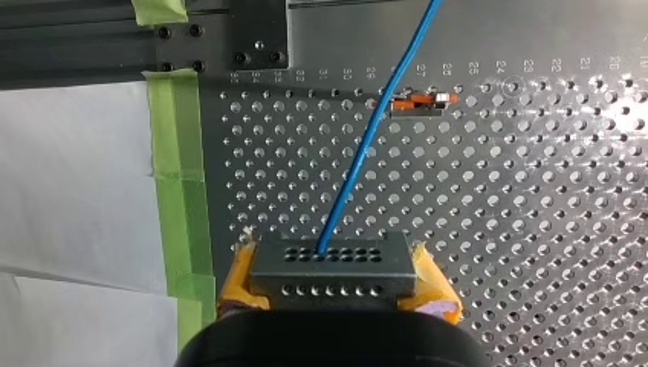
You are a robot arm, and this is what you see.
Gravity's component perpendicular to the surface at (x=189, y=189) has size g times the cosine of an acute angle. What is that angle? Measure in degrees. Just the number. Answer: 0
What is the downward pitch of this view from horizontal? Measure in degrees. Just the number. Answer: 74
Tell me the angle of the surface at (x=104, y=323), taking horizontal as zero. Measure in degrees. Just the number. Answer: 5
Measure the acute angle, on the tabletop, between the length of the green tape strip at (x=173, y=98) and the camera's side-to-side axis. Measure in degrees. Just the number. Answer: 88
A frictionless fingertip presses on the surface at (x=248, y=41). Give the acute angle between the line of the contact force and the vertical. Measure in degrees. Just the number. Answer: 2
